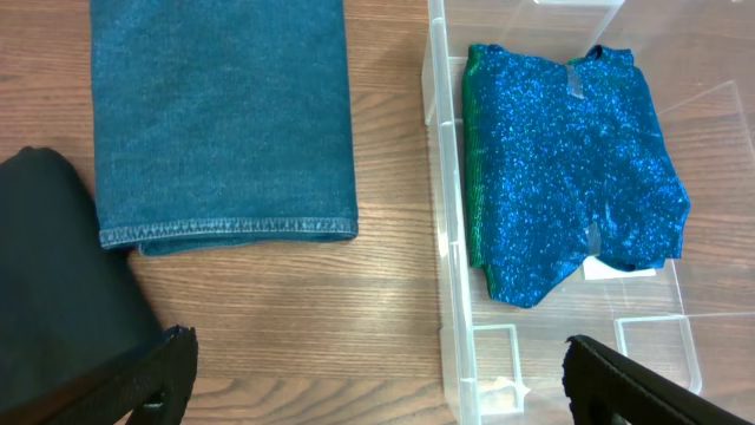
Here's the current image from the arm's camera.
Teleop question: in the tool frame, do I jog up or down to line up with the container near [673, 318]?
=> down
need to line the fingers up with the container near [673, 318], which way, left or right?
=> right
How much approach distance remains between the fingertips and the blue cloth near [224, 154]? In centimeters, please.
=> 24.0
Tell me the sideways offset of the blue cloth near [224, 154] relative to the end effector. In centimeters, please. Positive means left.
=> +13.1
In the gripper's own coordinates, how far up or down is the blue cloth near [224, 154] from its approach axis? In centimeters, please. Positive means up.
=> -2.5
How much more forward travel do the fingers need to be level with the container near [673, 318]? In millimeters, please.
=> 220
